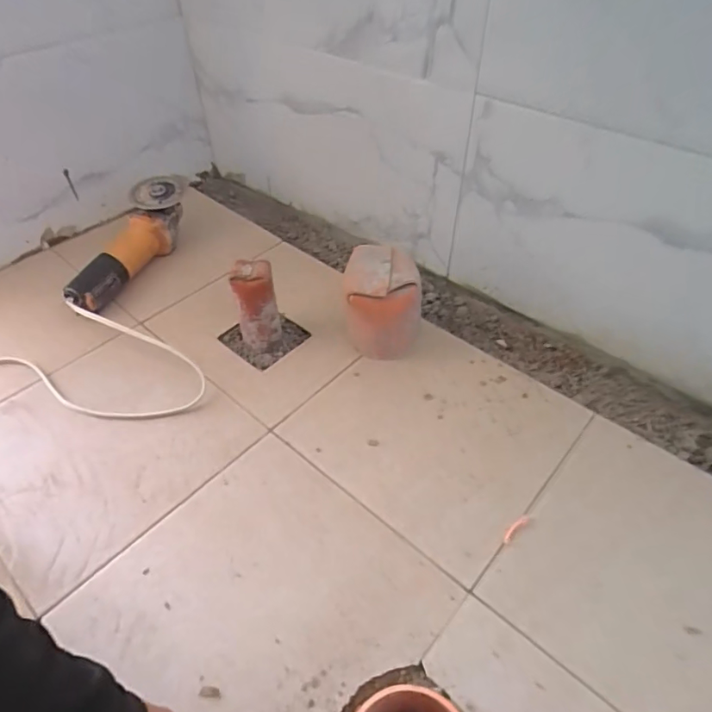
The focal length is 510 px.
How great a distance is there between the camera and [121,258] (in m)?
0.84

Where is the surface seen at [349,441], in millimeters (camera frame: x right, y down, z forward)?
(-8, 107, 630)

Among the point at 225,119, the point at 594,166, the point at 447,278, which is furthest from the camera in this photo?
the point at 225,119

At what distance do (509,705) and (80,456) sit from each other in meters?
0.53

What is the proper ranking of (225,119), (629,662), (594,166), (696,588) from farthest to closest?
(225,119) > (594,166) > (696,588) > (629,662)

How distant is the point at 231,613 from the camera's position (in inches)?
19.35

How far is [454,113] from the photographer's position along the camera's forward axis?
664 millimetres

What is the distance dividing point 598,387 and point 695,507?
199 millimetres

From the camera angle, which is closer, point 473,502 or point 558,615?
point 558,615

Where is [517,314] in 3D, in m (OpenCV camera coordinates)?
(0.249, -0.064, 0.781)

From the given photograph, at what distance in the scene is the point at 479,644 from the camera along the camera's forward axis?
475 mm

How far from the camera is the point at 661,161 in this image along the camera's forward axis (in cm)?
51.9

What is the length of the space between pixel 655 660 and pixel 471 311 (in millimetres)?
506

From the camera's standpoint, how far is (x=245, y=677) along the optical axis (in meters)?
0.46

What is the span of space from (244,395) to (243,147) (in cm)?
57.7

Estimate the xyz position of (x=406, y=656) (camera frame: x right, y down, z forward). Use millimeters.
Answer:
(47, 278, 468)

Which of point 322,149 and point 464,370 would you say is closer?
point 464,370

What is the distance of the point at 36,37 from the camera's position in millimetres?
734

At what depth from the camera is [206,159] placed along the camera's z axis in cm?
104.9

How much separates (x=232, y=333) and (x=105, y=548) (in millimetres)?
341

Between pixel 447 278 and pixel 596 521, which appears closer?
pixel 596 521

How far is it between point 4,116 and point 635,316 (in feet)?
3.13

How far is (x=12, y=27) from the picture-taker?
2.304 ft
